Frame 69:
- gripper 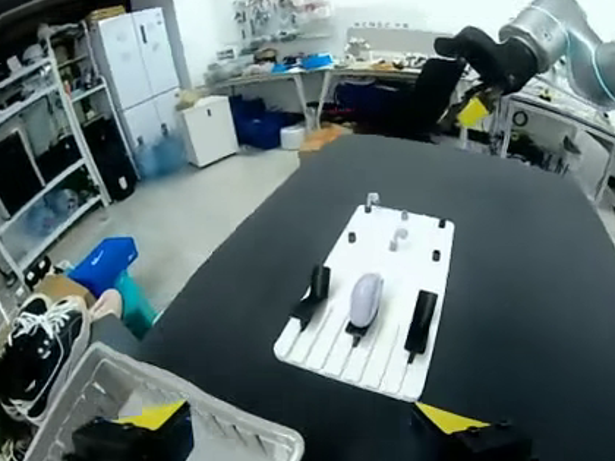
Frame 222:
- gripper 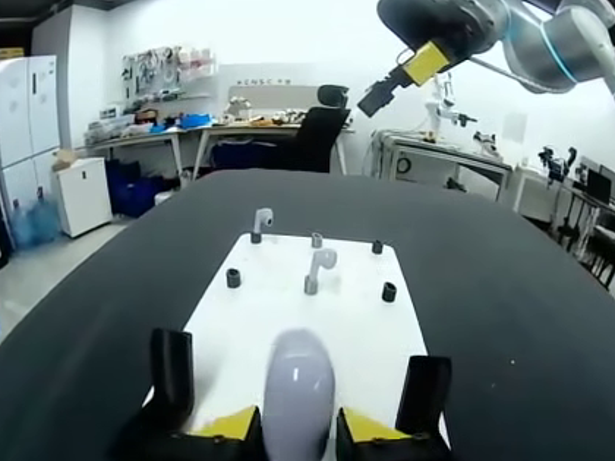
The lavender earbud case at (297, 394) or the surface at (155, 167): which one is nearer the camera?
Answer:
The lavender earbud case at (297, 394).
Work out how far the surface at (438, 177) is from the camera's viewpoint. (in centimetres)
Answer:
297.9 centimetres.
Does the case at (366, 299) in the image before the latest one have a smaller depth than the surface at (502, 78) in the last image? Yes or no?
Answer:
Yes.
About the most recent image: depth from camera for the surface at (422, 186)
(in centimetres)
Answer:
64.5 centimetres.
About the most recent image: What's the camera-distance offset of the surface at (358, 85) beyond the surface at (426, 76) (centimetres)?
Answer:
256.9 centimetres.
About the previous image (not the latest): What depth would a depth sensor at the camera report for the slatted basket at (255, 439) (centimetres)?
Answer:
19.4 centimetres.
